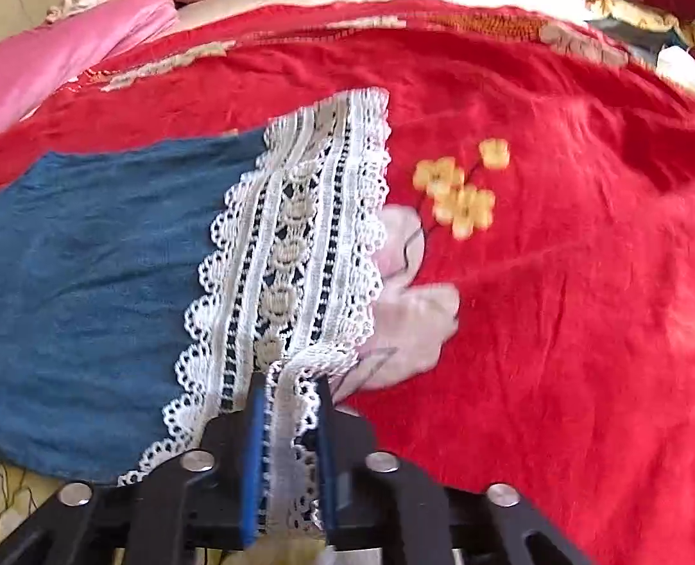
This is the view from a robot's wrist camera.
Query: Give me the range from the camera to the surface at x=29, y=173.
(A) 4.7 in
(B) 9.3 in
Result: (B) 9.3 in
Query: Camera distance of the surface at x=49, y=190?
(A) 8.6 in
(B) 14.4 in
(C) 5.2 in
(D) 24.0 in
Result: (A) 8.6 in
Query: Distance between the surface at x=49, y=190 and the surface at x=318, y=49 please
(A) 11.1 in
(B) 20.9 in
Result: (A) 11.1 in
